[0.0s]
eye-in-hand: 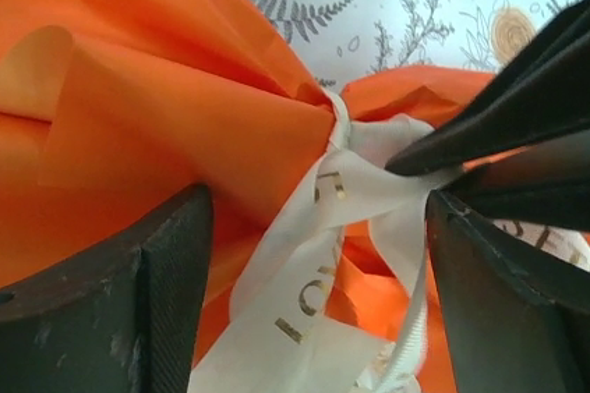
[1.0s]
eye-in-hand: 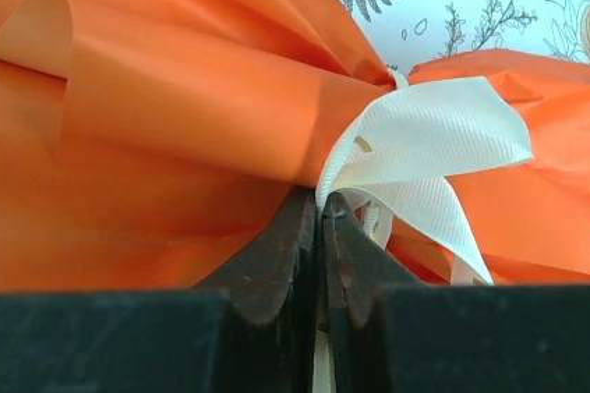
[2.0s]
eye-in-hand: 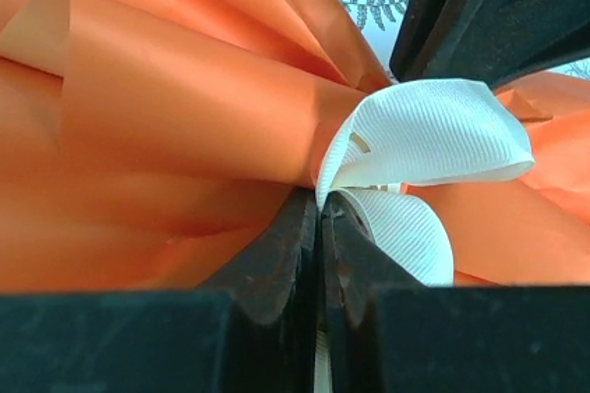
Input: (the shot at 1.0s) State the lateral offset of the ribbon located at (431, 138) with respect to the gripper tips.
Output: Right by 1.0 inches.
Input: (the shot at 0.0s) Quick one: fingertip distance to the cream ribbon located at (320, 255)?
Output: 0.6 inches.
